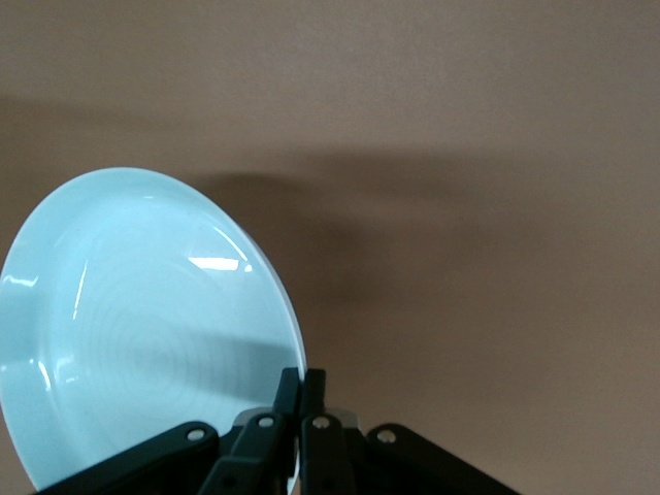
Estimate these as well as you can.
Question: What's the distance to pixel column 557, row 310 from the camera position? Tell me briefly.
Answer: About 12 inches.

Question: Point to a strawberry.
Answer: There isn't a strawberry in this view.

Question: Of pixel column 386, row 363 and the plate at pixel column 144, row 340, which one is farther from the camera? Answer in a sentence.
Answer: Pixel column 386, row 363 is farther.

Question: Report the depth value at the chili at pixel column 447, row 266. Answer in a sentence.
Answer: I can't spot any chili.

